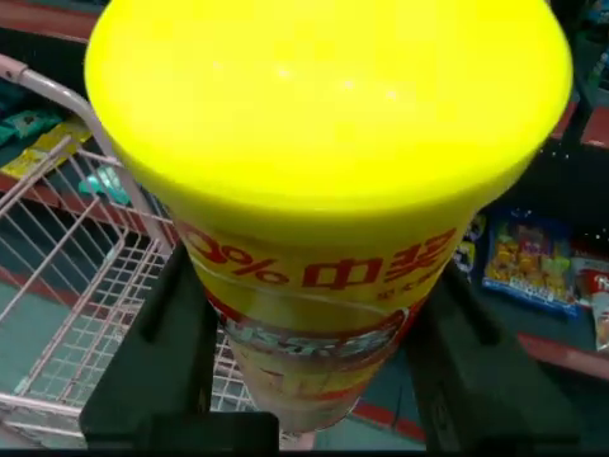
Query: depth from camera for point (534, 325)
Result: About 0.760 m
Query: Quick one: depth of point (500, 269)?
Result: About 0.801 m
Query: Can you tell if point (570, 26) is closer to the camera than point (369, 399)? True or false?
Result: True
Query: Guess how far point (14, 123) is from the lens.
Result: About 1.035 m
